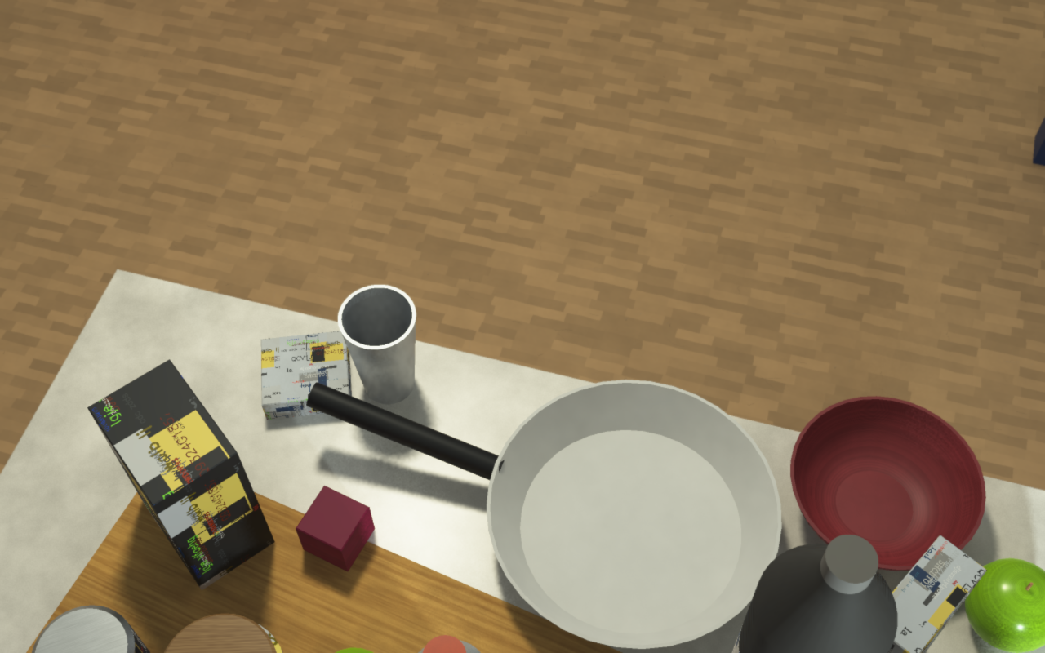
How long would a straight line from the block @ (335, 528) to pixel (108, 525) be (cm)? Roughly is fine. About 21cm
Can you estimate how far pixel (425, 305) is from the box @ (184, 472) (cm)? Roughly is fine. About 133cm
Next: pixel (425, 305) or the pan @ (615, 507), which is closer to the camera? The pan @ (615, 507)
